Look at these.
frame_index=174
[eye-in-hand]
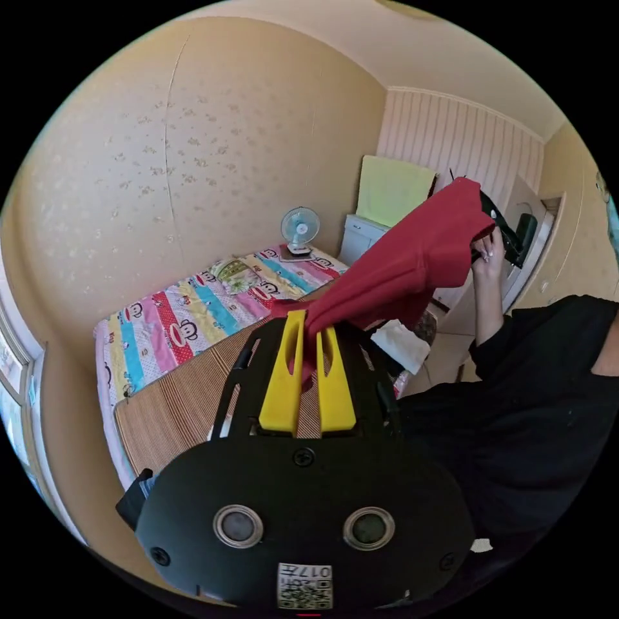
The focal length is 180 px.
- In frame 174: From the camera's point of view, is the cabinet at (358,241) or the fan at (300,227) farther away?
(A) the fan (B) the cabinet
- (B) the cabinet
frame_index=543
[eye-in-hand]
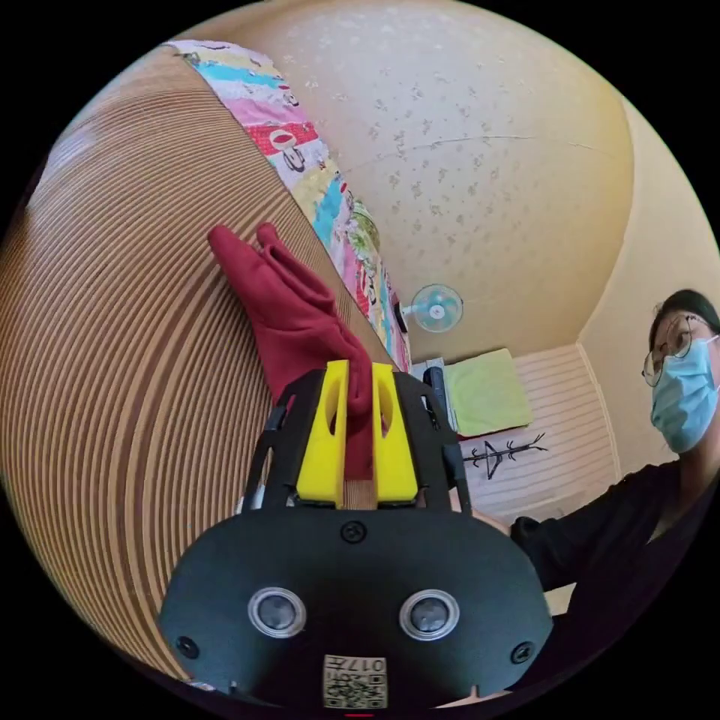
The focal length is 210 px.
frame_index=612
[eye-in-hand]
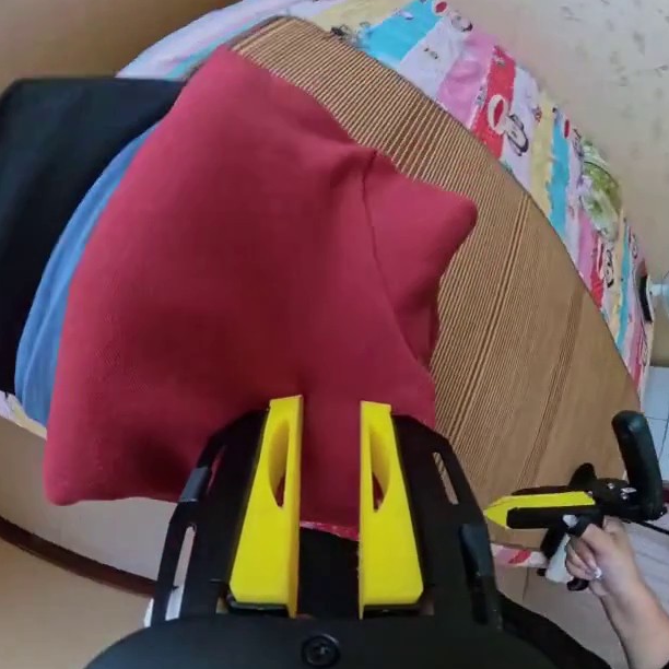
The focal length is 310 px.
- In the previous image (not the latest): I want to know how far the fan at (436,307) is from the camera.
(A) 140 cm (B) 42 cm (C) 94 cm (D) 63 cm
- (A) 140 cm
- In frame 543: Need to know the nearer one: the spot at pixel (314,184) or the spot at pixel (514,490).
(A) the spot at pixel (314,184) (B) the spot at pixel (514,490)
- (A) the spot at pixel (314,184)
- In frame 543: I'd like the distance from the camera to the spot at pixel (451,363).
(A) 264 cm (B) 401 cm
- (A) 264 cm
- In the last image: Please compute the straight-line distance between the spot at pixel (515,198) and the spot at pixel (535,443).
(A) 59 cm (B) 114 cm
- (A) 59 cm
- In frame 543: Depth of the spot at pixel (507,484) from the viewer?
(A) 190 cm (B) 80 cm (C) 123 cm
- (A) 190 cm
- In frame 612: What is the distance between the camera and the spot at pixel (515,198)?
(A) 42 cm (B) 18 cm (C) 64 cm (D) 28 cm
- (C) 64 cm
